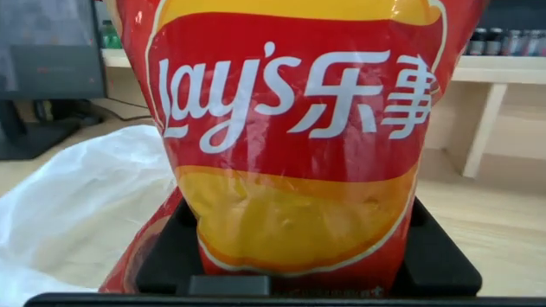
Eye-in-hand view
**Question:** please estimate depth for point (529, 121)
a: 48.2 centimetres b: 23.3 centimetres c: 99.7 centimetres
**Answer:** a

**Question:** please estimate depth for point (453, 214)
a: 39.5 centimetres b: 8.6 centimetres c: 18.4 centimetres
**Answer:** a

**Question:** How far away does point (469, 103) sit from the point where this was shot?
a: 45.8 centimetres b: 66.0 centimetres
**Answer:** a

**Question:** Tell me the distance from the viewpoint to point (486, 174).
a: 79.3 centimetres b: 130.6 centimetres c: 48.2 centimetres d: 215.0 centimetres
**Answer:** c

